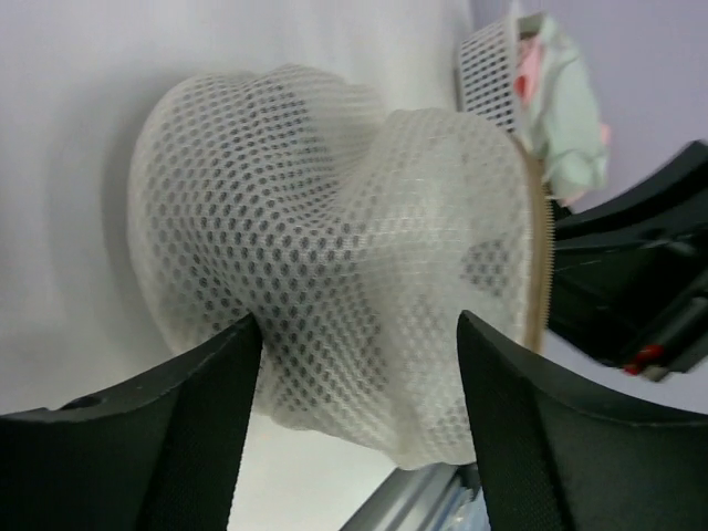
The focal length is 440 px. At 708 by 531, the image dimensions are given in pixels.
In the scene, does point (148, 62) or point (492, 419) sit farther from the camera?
point (148, 62)

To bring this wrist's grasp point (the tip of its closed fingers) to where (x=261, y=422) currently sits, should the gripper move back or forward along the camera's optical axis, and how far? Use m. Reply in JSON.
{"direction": "forward", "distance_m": 0.075}

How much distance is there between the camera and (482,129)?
165 millimetres

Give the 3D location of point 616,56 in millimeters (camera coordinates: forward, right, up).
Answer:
(674, 403, 332)

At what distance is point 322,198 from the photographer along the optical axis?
144 mm

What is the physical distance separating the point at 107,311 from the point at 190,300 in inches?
1.73

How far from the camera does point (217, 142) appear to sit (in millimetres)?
142

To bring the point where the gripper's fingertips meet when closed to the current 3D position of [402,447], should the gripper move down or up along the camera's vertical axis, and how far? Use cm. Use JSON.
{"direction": "down", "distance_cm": 4.8}

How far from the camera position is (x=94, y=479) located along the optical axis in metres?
0.060

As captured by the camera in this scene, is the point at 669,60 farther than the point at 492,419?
Yes

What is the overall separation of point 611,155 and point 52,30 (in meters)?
0.750

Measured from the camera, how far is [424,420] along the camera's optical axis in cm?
15.4

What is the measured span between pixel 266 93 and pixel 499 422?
0.130 m

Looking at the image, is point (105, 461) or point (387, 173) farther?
point (387, 173)

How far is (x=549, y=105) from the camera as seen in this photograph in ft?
1.618

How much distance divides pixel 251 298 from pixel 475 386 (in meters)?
0.073

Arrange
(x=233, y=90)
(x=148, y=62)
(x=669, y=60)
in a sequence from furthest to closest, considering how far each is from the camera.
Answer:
(x=669, y=60), (x=148, y=62), (x=233, y=90)

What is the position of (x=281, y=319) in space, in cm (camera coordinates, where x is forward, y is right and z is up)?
(13.9, -2.5, -1.6)

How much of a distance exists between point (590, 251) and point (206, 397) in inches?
6.67

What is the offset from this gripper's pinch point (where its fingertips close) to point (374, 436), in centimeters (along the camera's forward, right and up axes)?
(0.7, 0.7, -4.2)

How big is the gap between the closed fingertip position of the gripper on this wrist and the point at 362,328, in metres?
0.008

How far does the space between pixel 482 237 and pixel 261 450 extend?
15.6 centimetres

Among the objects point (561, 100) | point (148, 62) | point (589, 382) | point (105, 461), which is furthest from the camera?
point (561, 100)

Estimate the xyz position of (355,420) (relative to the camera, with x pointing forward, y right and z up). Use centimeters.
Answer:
(15.3, -0.2, -5.4)

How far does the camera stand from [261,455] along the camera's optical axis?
0.726 feet

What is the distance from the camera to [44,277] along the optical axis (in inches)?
5.78

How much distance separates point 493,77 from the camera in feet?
1.736
